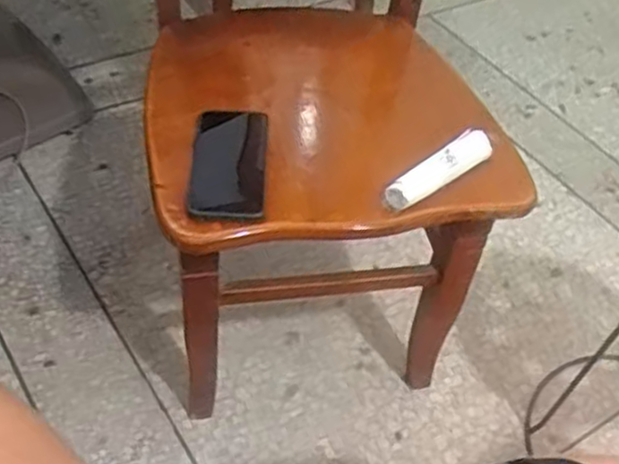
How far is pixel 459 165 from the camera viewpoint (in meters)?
0.763

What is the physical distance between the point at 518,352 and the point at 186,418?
54.1cm

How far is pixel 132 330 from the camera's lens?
3.701ft

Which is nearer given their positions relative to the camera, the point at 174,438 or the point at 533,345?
the point at 174,438

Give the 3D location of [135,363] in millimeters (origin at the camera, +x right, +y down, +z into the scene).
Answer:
(-266, 201, 1085)

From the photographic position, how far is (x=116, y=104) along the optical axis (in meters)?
1.489

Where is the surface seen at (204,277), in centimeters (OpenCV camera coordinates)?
(-12.0, 5.2, 82.0)

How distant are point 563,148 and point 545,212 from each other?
0.212 m

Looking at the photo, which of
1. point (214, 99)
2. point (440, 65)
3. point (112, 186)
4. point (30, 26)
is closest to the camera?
point (214, 99)

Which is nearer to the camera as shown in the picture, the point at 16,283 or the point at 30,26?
the point at 16,283

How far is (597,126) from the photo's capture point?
5.142ft

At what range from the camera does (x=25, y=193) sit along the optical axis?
4.332 feet

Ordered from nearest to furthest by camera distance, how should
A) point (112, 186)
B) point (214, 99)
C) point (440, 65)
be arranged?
1. point (214, 99)
2. point (440, 65)
3. point (112, 186)

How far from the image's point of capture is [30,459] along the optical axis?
26.5 cm

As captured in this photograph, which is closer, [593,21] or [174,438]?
[174,438]

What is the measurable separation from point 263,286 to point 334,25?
14.76 inches

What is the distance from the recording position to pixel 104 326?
44.09 inches

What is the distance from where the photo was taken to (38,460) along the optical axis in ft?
0.867

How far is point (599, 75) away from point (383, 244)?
0.780m

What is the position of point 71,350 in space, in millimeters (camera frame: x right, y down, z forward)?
(-367, 183, 1092)

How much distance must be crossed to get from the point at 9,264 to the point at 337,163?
635 mm

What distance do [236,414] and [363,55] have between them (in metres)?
0.541

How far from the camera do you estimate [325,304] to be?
1.189 meters
